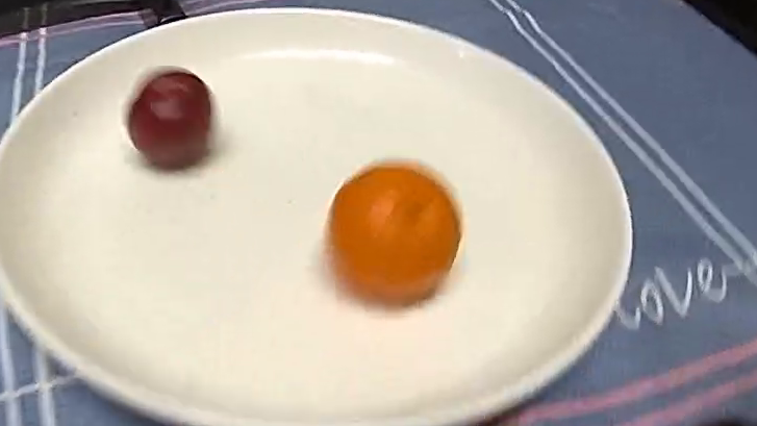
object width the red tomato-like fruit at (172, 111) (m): 0.04
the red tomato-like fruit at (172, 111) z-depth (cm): 25
